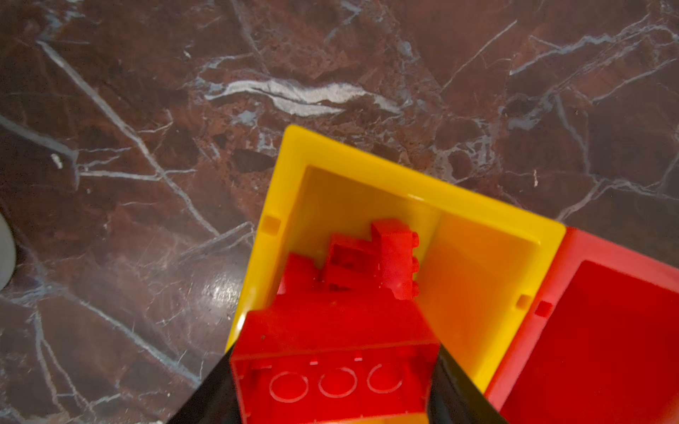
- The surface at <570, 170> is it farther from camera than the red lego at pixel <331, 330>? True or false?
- True
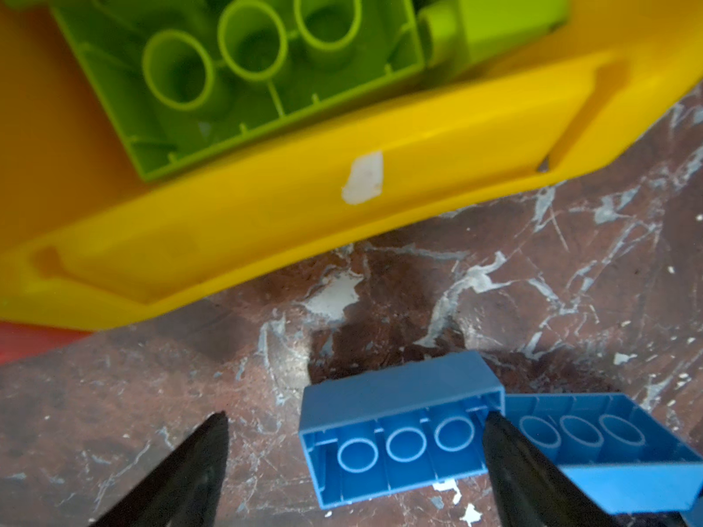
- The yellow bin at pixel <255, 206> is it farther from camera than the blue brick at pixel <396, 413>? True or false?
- False
